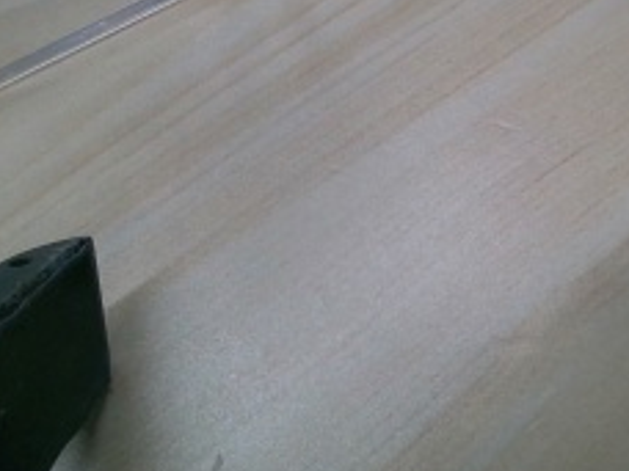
### what is distance of pixel (351, 86) to the camera
(Unit: centimetres) Answer in a sentence.
Pixel (351, 86) sits about 12.0 cm away.

### Okay, pixel (15, 6) versus pixel (266, 362): which one's closer to the camera? Answer in a sentence.
Pixel (266, 362) is closer to the camera.

### Estimate the camera's range to pixel (17, 56). (Unit: centimetres) Tell me briefly.
Approximately 12.6 cm.

